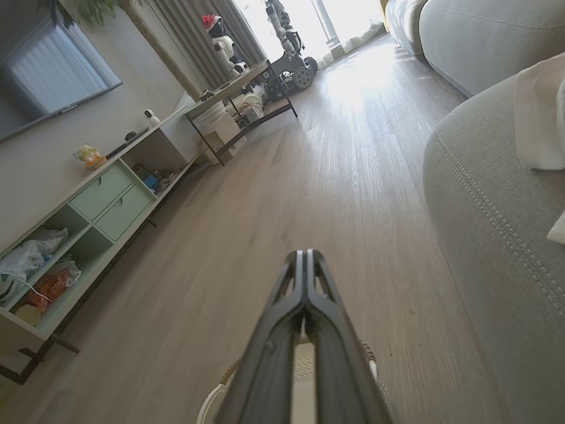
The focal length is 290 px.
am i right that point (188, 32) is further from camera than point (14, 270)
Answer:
Yes
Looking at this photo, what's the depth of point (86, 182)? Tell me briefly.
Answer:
Roughly 1.50 metres from the viewpoint.
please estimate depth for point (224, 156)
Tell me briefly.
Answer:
Around 2.36 metres.
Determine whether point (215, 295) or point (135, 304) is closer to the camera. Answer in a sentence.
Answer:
Point (215, 295) is closer.
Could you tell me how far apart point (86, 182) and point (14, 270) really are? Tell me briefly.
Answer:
0.48 metres or so.
